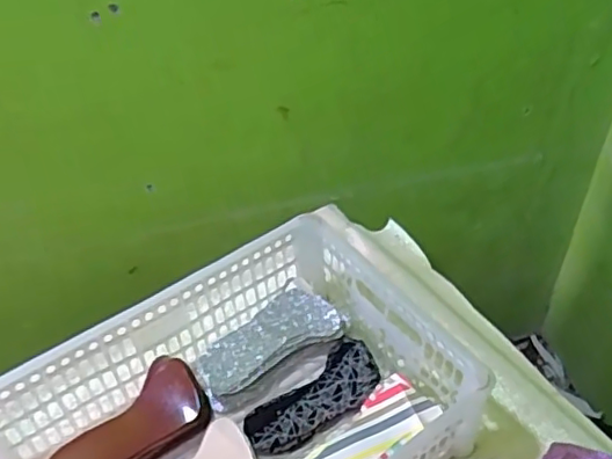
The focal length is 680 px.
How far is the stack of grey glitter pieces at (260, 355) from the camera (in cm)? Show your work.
Opposite edges: (213, 408), (336, 309)
True span ≈ 19.1 cm
Span in pixels = √((336 − 213)² + (408 − 309)²) = 158 px
Distance from the camera = focal length × true span / span in pixels = 680 × 19.1 / 158 = 82.2 cm
